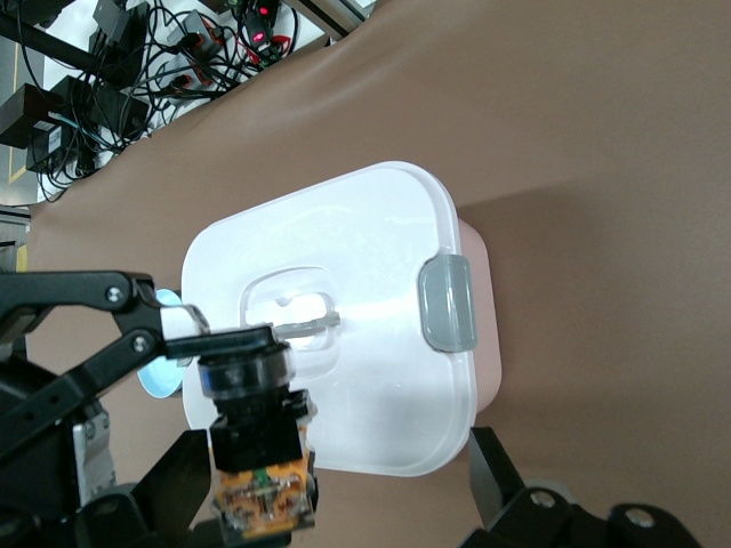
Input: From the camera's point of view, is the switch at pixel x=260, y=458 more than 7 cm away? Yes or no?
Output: yes
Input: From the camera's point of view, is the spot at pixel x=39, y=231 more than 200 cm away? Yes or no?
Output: no
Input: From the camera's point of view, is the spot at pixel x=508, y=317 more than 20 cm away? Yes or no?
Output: yes
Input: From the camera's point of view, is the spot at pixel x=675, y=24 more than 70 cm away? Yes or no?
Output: no
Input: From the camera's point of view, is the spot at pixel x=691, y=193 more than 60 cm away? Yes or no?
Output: no
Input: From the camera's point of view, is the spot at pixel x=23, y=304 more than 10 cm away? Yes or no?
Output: yes
